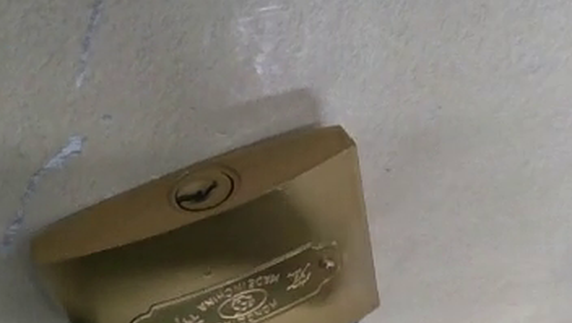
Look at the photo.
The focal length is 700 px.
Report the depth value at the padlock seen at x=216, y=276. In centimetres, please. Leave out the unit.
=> 13.8
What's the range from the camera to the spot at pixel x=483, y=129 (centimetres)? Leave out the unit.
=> 17.2
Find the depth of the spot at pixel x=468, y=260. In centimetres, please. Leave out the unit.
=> 19.6
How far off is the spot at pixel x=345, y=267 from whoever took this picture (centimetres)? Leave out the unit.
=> 15.0
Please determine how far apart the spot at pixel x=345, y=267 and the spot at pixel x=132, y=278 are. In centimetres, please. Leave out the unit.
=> 4.6
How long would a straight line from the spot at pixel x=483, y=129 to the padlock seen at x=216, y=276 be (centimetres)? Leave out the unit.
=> 7.7
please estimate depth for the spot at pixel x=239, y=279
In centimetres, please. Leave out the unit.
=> 14.0
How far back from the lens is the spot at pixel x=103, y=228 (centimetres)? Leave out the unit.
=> 13.5
